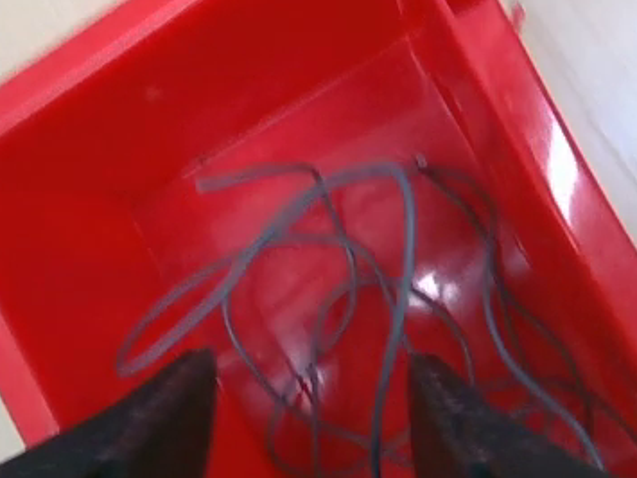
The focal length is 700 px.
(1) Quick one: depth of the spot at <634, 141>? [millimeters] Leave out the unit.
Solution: 187
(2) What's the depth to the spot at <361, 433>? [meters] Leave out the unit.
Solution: 0.198
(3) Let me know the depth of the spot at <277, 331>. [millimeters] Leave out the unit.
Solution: 204
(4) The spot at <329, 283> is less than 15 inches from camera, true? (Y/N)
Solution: Y
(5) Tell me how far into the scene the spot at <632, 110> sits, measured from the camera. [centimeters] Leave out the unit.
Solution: 18.8
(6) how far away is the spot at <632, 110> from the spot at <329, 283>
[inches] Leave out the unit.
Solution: 3.7
